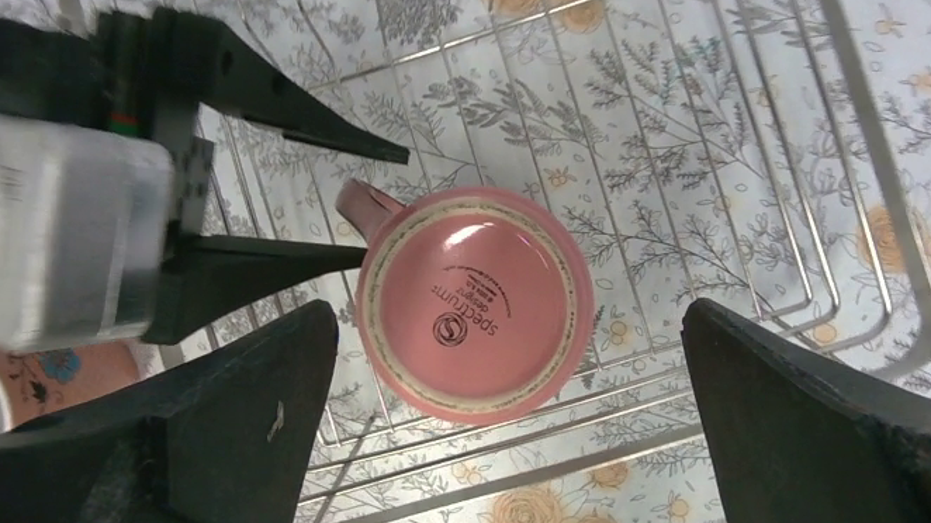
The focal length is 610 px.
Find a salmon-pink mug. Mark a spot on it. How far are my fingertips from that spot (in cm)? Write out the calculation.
Where the fingertips would meet: pixel (508, 313), depth ≈ 14.9 cm
Salmon-pink mug: pixel (474, 287), depth ≈ 21.2 cm
Ahead = object depth − fingertip depth = 21.2 − 14.9 = 6.3 cm
Right of the fingertips ≈ -1.2 cm
Down from the fingertips ≈ -0.1 cm
Straight-line distance = √(ahead² + right² + down²) = √(6.3² + (-1.2)² + (-0.1)²) = 6.4 cm
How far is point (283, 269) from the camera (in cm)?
21.8
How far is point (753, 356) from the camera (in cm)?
10.6
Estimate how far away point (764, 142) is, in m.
0.349
